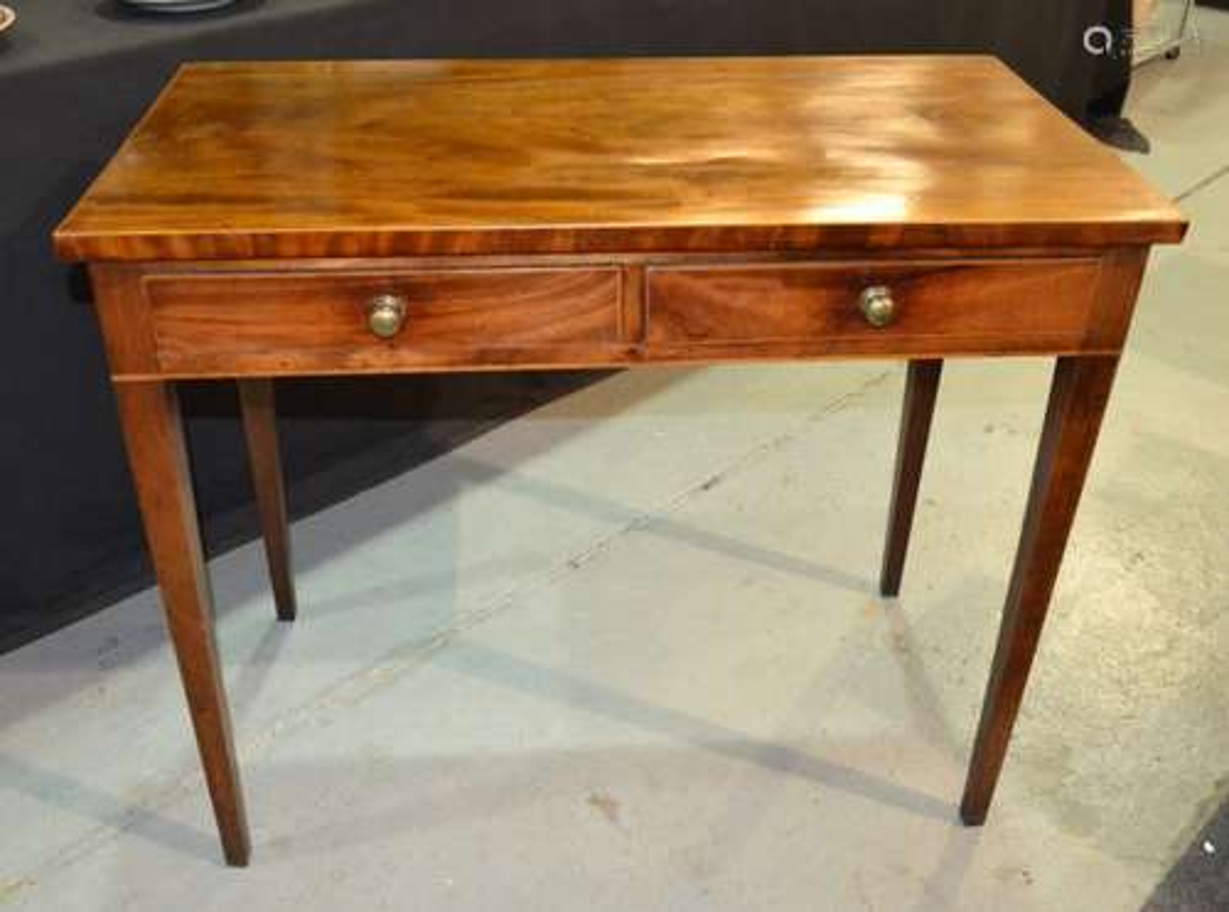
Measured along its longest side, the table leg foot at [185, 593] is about 0.44 meters.
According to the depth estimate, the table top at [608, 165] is 1.60 meters from the camera.
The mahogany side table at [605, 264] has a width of 0.93 meters.
